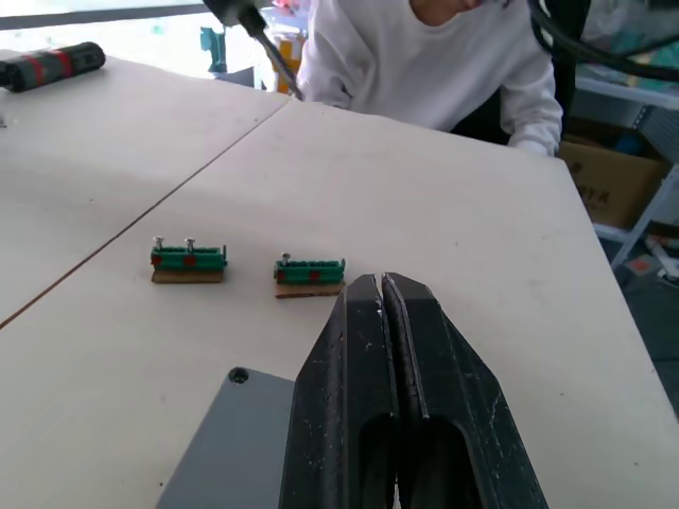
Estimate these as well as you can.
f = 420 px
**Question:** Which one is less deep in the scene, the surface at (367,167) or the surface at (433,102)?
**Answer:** the surface at (367,167)

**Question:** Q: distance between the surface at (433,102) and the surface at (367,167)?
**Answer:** ~0.450 m

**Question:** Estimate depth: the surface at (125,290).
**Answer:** The depth is 0.268 m.

